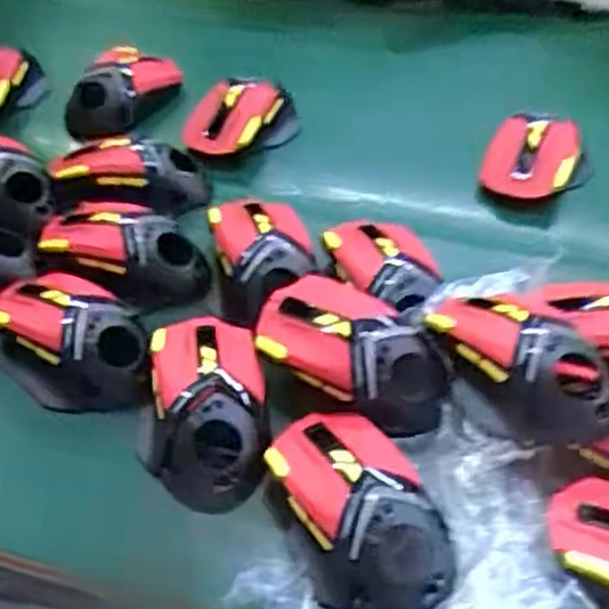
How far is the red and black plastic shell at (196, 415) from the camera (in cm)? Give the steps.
Edge pixels: (219, 318), (198, 512)
Real size ≈ 11.3 cm
Apparent size = √((219 - 198)² + (512 - 318)²) = 195 px
Focal length ≈ 810 px
Distance = focal length × real size / apparent size = 810 × 11.3 / 195 = 46.9 cm
